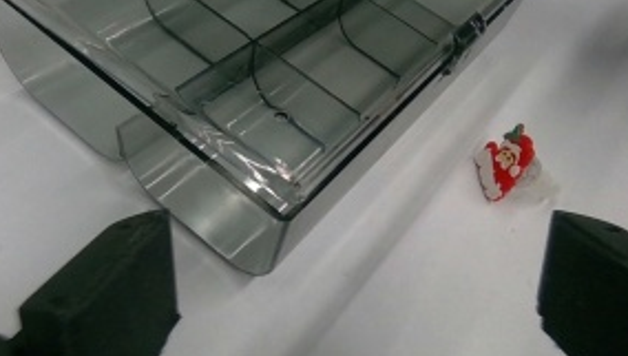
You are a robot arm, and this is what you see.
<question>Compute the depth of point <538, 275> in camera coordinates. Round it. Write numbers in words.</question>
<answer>Eighteen centimetres</answer>
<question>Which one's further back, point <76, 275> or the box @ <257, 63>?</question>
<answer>The box @ <257, 63></answer>
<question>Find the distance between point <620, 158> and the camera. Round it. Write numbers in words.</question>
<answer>Twenty-three centimetres</answer>
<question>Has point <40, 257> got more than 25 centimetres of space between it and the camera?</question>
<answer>No</answer>
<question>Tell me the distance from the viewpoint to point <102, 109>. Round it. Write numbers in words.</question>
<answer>Fourteen centimetres</answer>
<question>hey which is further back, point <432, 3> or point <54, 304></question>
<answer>Point <432, 3></answer>
